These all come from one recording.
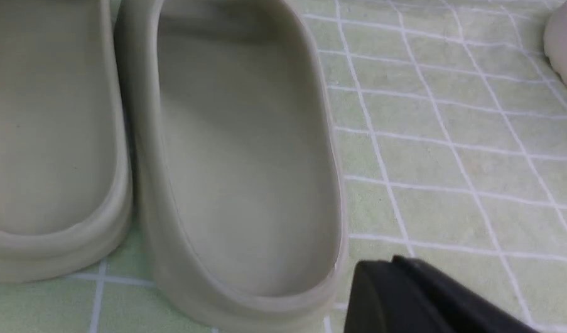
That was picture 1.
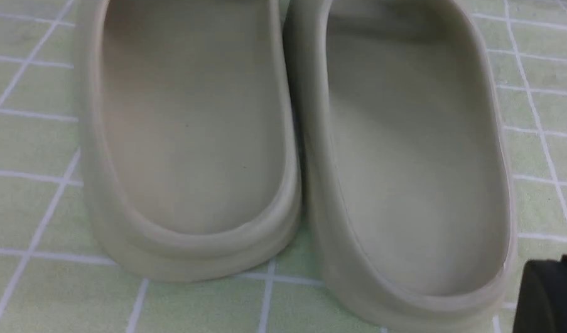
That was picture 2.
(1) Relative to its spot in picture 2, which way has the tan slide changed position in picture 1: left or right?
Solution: left
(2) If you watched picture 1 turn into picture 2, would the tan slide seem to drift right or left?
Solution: right
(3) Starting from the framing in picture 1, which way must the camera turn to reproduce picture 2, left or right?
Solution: left
